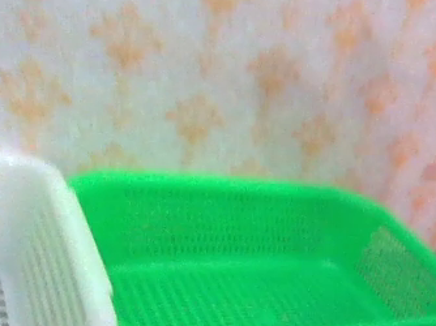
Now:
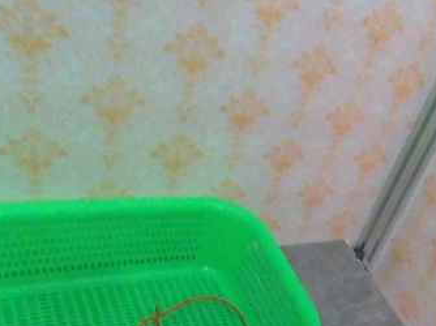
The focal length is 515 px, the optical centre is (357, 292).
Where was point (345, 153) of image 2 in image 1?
out of view
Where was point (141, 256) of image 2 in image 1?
[269, 242]
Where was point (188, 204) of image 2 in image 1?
[317, 190]
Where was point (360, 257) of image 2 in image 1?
out of view
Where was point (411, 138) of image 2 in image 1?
out of view
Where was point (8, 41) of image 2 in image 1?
out of view
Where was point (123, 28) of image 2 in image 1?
out of view
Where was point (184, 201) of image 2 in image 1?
[313, 187]
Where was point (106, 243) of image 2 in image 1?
[241, 224]
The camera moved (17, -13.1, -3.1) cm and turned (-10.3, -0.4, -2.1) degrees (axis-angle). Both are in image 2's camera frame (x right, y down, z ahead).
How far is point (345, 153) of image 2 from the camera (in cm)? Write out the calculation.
Match in image 1: out of view, so can't triangulate
Depth by eye ≈ 72.7 cm
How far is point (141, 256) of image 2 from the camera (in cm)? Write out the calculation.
Match in image 1: (269, 242)
Lens distortion: small
Without the rotation = (269, 242) rotated by (10.3, 0.4, 2.1) degrees = (273, 143)
Parallax in x = 273 − 141 = 132 px
Pixels from centre = 273 − 357 = -84 px
Depth = (focal length × move right − pixels from centre × move ahead) ÷ parallax = (515 × 17 − (-84) × (-3.1)) ÷ 132 = (8755 − 260.4) ÷ 132 = 8494.6 ÷ 132 = 64.4 cm
